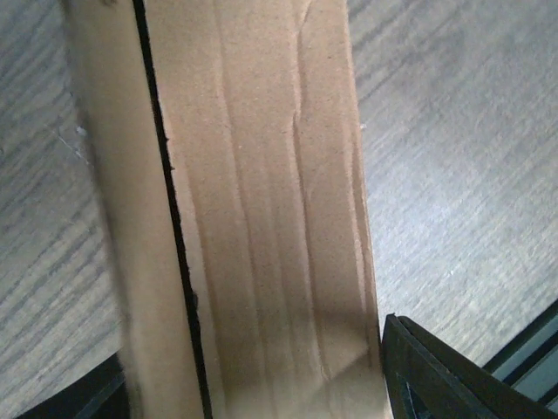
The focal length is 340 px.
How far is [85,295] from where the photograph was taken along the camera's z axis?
18.5 centimetres

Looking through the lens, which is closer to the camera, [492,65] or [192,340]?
[192,340]

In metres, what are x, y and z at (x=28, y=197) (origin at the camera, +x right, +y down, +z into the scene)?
(-0.131, -0.008, 0.174)

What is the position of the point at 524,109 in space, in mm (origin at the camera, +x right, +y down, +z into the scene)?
(138, -59, 193)

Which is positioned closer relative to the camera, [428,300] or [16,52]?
[16,52]

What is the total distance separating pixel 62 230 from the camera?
178mm

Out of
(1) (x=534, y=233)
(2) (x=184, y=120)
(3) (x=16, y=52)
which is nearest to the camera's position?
(2) (x=184, y=120)

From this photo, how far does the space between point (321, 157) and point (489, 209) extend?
0.521 ft

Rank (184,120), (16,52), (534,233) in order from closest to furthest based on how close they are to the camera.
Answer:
(184,120)
(16,52)
(534,233)

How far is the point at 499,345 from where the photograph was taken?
0.707 feet

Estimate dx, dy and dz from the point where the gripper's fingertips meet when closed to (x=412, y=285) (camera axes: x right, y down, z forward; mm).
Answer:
(77, 9, 108)

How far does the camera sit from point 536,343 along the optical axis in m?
0.217

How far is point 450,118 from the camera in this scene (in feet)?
0.621

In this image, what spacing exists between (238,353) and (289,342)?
1.4 cm

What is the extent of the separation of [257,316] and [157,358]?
2.7 centimetres

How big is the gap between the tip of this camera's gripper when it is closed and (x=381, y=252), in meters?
0.118

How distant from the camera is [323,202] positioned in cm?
9.0

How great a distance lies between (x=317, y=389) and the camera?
9.6 centimetres

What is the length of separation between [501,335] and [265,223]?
20.6 cm

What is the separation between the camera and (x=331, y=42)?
0.086m

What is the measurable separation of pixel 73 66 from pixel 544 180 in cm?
26.6

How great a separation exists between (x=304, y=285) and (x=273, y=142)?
38 millimetres

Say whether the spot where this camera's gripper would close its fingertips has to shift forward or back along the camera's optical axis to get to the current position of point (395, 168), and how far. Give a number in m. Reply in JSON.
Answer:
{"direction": "forward", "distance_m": 0.096}

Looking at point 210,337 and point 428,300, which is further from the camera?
point 428,300

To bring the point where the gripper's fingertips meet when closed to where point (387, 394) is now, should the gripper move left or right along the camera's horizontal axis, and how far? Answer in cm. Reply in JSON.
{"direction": "right", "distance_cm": 2.9}

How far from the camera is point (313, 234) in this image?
0.296ft

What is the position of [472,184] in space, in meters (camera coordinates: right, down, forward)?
(0.110, -0.016, 0.197)
